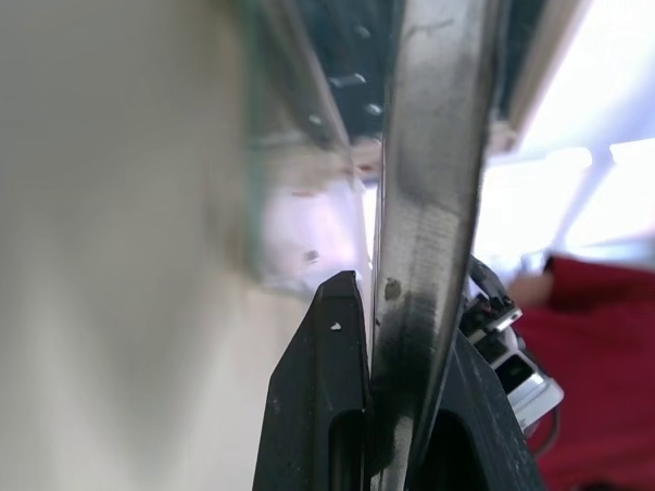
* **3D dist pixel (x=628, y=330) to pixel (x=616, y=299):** 0.07m.
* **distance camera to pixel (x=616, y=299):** 0.87m.
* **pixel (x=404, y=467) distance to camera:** 0.06m.
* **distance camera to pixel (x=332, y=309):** 0.08m.
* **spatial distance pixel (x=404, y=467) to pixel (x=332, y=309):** 0.03m.
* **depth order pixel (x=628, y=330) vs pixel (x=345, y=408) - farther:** Pixel (x=628, y=330).
